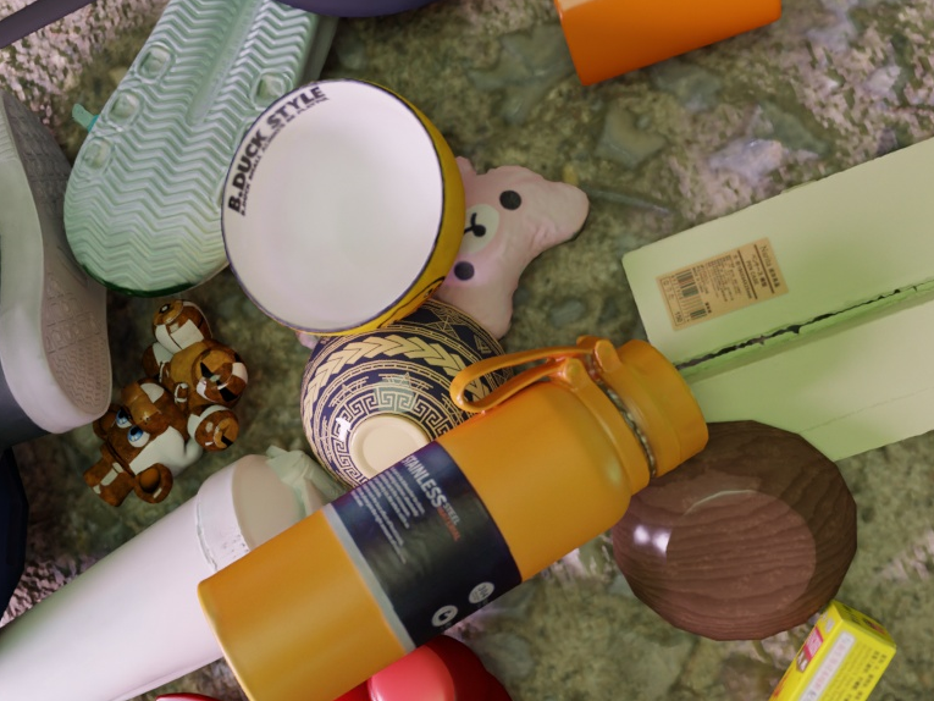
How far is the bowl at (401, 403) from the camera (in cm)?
56.5
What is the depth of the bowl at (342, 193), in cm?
53.7
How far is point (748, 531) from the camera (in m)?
0.524
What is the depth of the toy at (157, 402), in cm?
62.6
